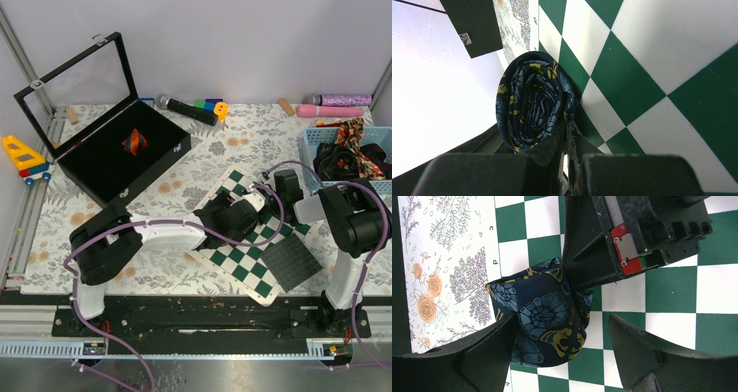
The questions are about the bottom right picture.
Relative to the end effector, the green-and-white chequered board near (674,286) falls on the right.
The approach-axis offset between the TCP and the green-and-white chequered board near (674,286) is 0.015 meters.
